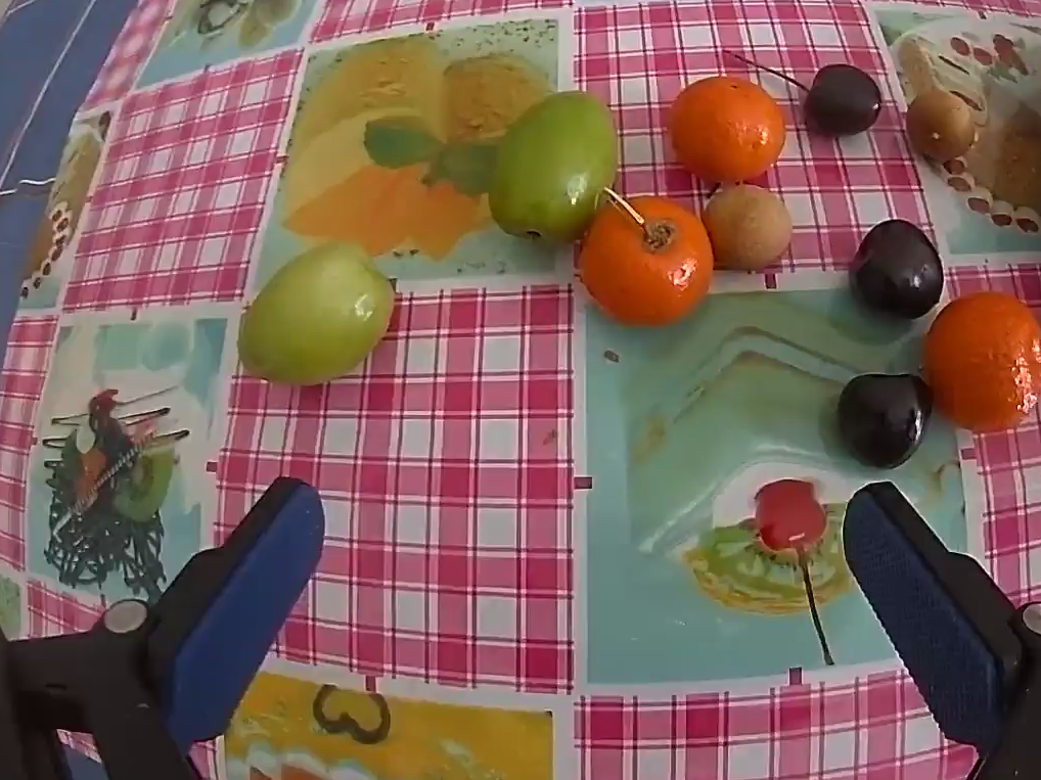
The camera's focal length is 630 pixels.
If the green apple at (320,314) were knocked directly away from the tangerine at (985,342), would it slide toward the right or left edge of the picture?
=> left
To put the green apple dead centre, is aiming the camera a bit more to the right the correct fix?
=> no
